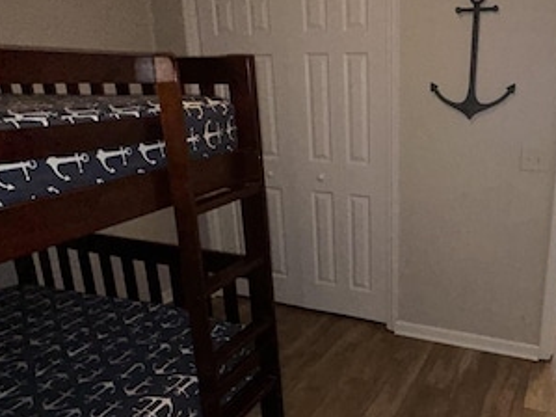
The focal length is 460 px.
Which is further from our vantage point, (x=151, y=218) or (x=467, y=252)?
(x=151, y=218)

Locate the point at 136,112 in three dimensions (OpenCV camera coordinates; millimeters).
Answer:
(-359, -266, 1425)

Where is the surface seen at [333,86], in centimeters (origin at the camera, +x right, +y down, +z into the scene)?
(35, -68, 259)

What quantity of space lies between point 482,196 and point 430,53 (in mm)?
774

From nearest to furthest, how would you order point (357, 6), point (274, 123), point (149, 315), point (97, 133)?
point (97, 133), point (149, 315), point (357, 6), point (274, 123)

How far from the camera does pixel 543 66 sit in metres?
1.90

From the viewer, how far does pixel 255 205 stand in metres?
1.75

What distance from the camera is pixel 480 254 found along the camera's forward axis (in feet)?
7.46

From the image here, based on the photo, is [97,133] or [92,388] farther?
[92,388]

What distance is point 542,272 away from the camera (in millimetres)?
2094

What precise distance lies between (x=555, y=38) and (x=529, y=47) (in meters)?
0.12

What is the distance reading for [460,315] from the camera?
241 centimetres

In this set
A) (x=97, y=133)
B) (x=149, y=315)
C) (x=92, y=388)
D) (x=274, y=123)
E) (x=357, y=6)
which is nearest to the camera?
(x=97, y=133)

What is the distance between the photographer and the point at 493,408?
75.9 inches

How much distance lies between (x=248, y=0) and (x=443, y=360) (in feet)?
7.55

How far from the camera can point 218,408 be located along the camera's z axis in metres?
1.64

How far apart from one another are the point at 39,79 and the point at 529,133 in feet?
6.23

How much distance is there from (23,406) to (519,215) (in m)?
2.09

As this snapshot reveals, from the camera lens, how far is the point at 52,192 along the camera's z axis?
4.07 feet

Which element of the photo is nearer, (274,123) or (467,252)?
(467,252)

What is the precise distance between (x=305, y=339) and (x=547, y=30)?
6.84 feet

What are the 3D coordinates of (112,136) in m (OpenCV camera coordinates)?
(-0.39, -0.18, 1.34)

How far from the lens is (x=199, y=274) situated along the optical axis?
1.53 m
